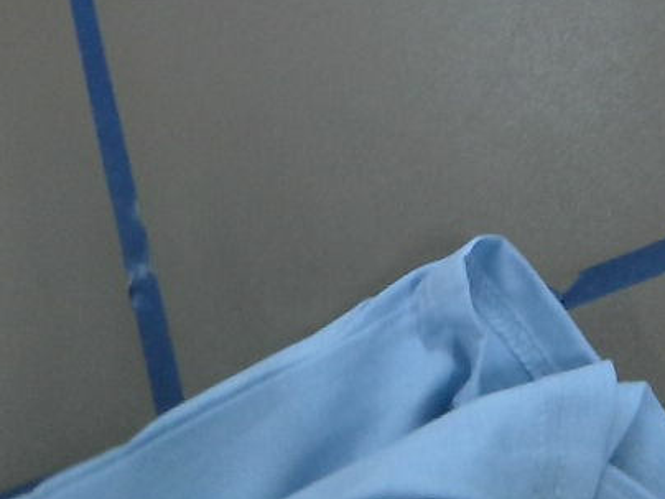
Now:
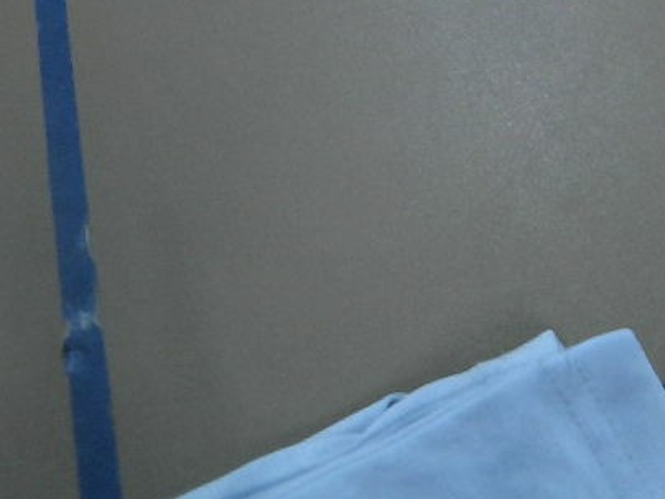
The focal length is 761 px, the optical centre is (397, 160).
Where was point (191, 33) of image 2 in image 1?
[200, 45]
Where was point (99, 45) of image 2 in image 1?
[131, 63]
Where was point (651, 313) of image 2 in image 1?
[567, 216]
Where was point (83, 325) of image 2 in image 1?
[141, 273]
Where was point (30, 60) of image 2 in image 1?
[80, 82]
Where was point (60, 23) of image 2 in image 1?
[99, 51]
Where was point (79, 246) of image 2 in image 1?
[132, 217]
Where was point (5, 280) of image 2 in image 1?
[81, 248]
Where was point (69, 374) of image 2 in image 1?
[135, 309]
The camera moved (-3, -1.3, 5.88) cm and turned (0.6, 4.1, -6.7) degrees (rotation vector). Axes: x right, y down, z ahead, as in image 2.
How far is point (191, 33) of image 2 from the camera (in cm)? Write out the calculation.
Same point in image 1: (200, 45)
Lens distortion: small
Without the rotation = (200, 45) rotated by (-0.6, -4.1, 6.7) degrees = (156, 25)
Parallax in x = 156 − 191 = -35 px
Pixels from centre = 156 − 397 = -241 px
Depth = (focal length × move right − pixels from centre × move ahead) / parallax = (761 × (-3) − (-241) × 5.88) / (-35) = (-2283 − (-1417.08)) / (-35) = -865.92 / (-35) = 24.7 cm
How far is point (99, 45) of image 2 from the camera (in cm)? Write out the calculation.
Same point in image 1: (131, 63)
Lens distortion: small
Without the rotation = (131, 63) rotated by (-0.6, -4.1, 6.7) degrees = (82, 34)
Parallax in x = 82 − 99 = -17 px
Pixels from centre = 82 − 397 = -315 px
Depth = (focal length × move right − pixels from centre × move ahead) / parallax = (761 × (-3) − (-315) × 5.88) / (-17) = (-2283 − (-1852.2)) / (-17) = -430.8 / (-17) = 25.3 cm
